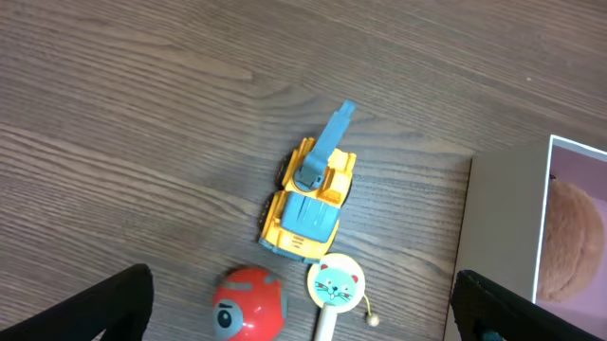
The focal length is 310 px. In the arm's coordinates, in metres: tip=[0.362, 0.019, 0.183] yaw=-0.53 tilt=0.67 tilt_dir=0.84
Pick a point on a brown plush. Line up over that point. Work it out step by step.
Brown plush: pixel (572, 252)
Where the gripper would land: (273, 249)
Gap right in the picture ≈ 0.229 m
Gap up in the picture ≈ 0.000 m
Picture right, in the arm's axes = (cos(yaw), sin(yaw)) = (cos(-0.53), sin(-0.53)) = (0.863, -0.506)
Picture up, in the arm's axes = (-sin(yaw), cos(yaw)) = (0.506, 0.863)
Move = gap right * picture right + gap up * picture up = 0.229 * (0.863, -0.506) + 0.000 * (0.506, 0.863) = (0.198, -0.116) m
Goal = tip + move = (0.362, 0.019) + (0.198, -0.116) = (0.560, -0.097) m
Distance to move = sqrt(0.198^2 + (-0.116)^2) = 0.229 m
Lined up before the move (within 0.02 m)? 0.229 >= 0.02, so no
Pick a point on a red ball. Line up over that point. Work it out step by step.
Red ball: pixel (249, 299)
Where the gripper would land: (273, 249)
Gap right in the picture ≈ -0.016 m
Gap up in the picture ≈ -0.034 m
Picture right, in the arm's axes = (cos(yaw), sin(yaw)) = (cos(-0.53), sin(-0.53)) = (0.863, -0.506)
Picture up, in the arm's axes = (-sin(yaw), cos(yaw)) = (0.506, 0.863)
Move = gap right * picture right + gap up * picture up = -0.016 * (0.863, -0.506) + (-0.034) * (0.506, 0.863) = (-0.031, -0.021) m
Goal = tip + move = (0.362, 0.019) + (-0.031, -0.021) = (0.331, -0.002) m
Distance to move = sqrt((-0.031)^2 + (-0.021)^2) = 0.037 m
Lined up before the move (within 0.02 m)? 0.037 >= 0.02, so no
